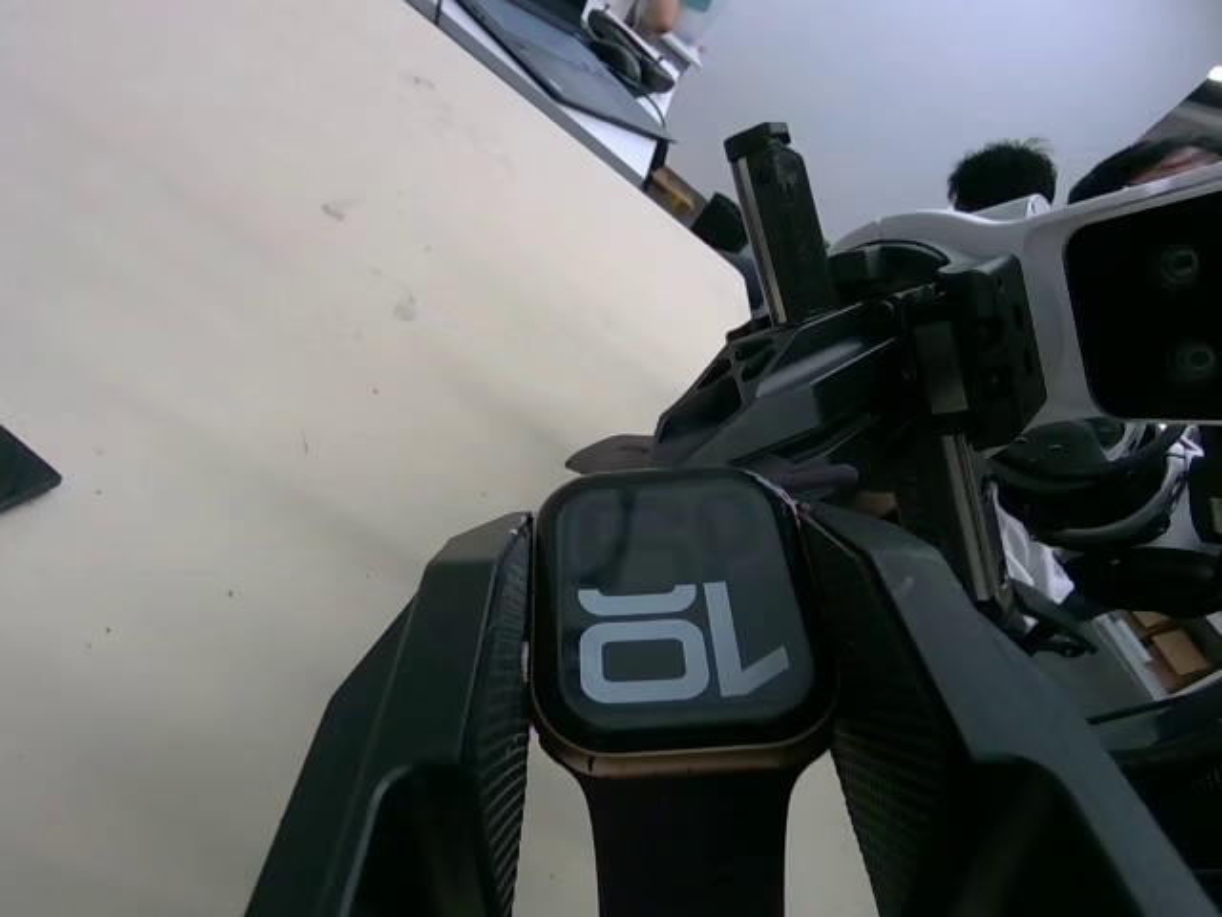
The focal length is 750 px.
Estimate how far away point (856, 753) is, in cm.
7.9
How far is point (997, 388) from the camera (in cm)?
14.0
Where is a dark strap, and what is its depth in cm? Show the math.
Location: (684, 845)
Edge pixels: (594, 843), (783, 843)
Span in the image = 783 - 594 = 189 px
Actual span ≈ 2.2 cm
Distance = focal length · actual span / span in the image = 750 · 2.2 / 189 = 8.7 cm
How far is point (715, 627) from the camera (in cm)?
8.5
